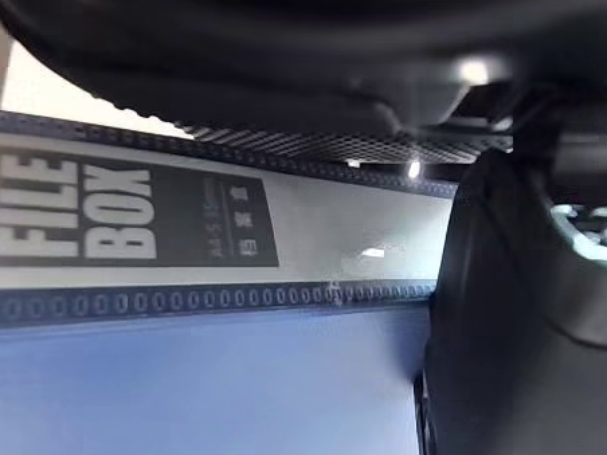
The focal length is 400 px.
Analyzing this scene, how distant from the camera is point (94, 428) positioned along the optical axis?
0.210 feet

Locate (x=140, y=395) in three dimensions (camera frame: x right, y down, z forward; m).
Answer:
(-0.025, 0.026, 0.064)

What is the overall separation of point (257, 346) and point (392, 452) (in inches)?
2.23

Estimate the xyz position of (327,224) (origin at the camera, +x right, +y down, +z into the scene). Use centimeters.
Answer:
(0.5, 0.0, 8.1)

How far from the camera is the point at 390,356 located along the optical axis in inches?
3.06

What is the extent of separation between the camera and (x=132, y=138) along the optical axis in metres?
0.076

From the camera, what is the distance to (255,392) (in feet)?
0.233

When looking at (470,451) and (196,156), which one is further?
(196,156)

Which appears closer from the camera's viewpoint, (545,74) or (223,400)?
(545,74)

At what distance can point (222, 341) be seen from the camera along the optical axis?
6.3 cm

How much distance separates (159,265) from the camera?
6.4 centimetres

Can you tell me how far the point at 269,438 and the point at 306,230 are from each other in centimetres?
4.2

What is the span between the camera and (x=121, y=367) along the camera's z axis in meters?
0.060

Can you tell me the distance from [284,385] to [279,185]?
0.127 ft

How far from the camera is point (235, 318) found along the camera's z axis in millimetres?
63

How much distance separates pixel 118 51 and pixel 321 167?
0.148 feet

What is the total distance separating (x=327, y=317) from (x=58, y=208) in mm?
43

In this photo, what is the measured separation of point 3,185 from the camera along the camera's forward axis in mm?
63

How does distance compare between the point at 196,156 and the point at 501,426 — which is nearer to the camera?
the point at 501,426

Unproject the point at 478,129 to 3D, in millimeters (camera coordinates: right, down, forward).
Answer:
(27, -15, 59)
